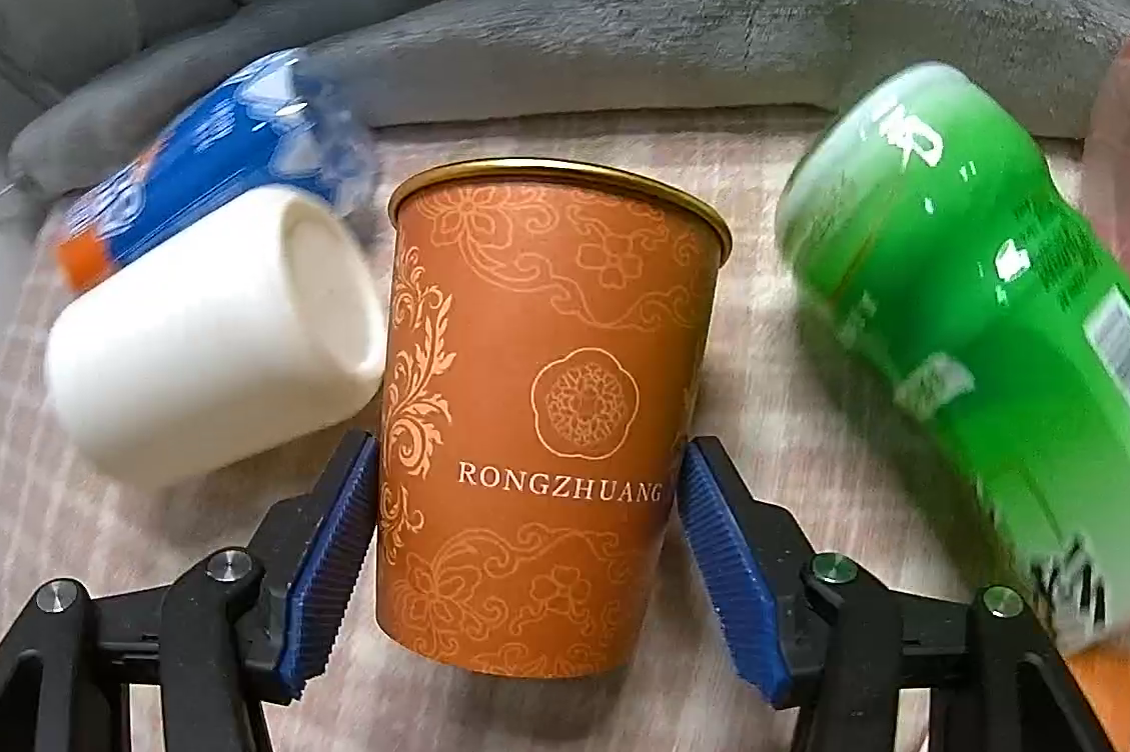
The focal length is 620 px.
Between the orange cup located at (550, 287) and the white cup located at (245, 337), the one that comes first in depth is the orange cup.
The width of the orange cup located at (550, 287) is 5.5 cm.
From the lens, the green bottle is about 9.4 cm away.
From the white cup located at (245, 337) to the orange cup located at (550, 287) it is 8.7 cm.
